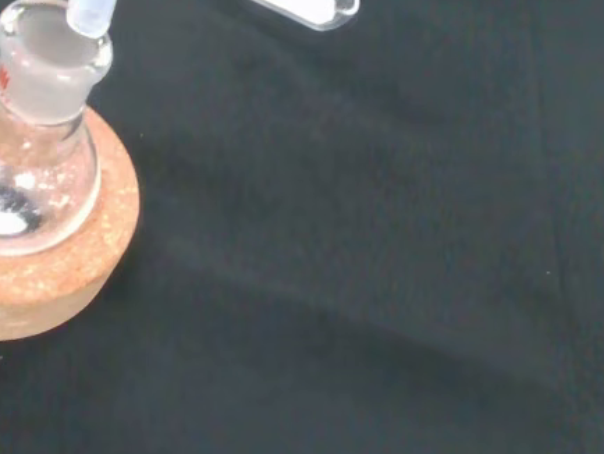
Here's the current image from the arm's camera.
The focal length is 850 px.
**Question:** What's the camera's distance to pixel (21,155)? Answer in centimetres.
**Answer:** 21.9cm, roughly.

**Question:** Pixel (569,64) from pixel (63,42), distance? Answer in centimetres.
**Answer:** approx 33.8cm

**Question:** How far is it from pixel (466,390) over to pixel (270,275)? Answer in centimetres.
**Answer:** Just about 8.7cm.

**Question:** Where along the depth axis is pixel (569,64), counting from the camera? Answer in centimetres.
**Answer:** 46.6cm from the camera.

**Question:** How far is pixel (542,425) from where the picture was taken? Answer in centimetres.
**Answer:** About 33.3cm.

